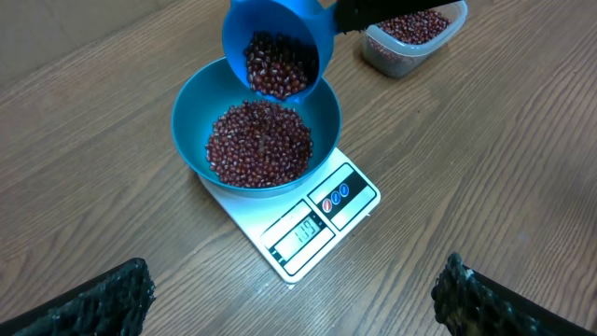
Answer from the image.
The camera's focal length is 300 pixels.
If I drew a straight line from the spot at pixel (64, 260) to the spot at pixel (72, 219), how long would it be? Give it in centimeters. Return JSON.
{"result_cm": 4.6}
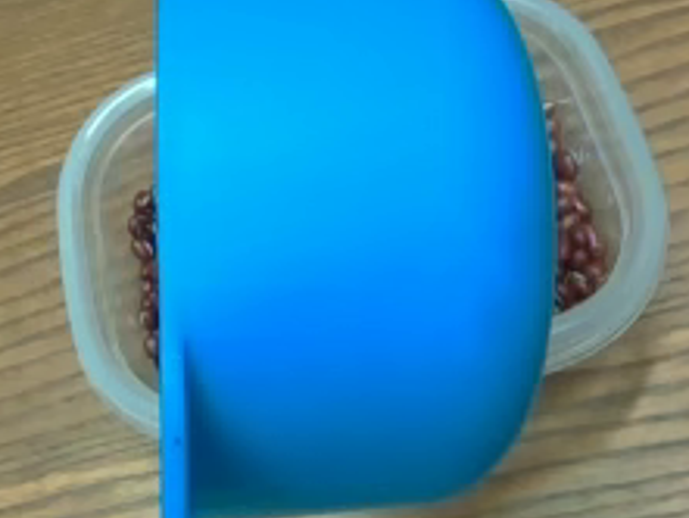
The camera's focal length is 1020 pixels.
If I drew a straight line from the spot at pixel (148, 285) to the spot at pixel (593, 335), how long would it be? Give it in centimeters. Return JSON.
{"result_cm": 13.1}
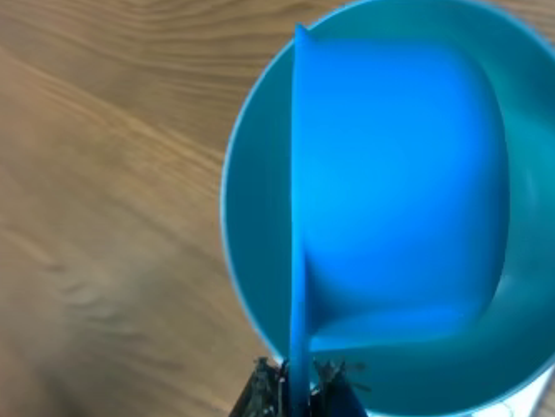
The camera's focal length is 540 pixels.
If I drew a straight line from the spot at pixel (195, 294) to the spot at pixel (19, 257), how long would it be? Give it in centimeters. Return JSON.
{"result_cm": 25.4}
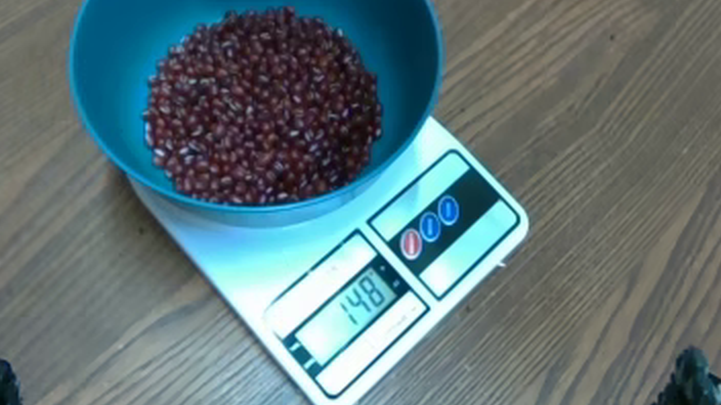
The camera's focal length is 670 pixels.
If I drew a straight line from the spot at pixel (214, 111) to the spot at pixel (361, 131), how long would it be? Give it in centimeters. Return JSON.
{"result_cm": 7.6}
